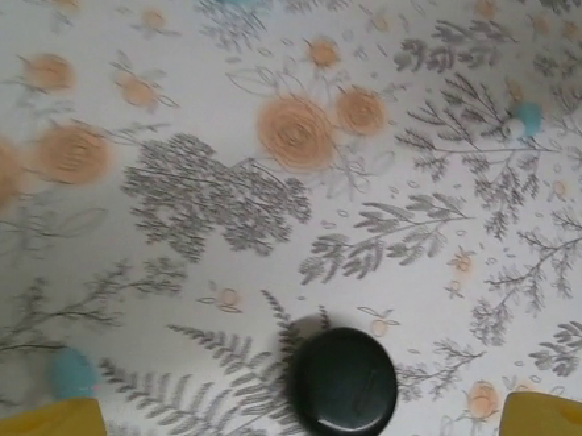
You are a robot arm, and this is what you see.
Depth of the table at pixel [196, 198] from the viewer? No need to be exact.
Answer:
23 cm
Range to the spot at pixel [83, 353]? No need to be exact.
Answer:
20 cm
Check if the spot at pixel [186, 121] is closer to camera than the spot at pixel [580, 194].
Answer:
yes
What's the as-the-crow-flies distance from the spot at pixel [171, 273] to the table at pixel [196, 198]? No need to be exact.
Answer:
4 cm
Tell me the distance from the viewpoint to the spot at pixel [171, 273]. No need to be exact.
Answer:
22 cm
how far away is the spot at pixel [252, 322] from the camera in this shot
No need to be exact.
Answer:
22 cm
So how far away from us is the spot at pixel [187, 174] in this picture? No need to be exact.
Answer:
23 cm
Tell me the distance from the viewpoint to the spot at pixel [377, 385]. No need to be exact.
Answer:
21 cm
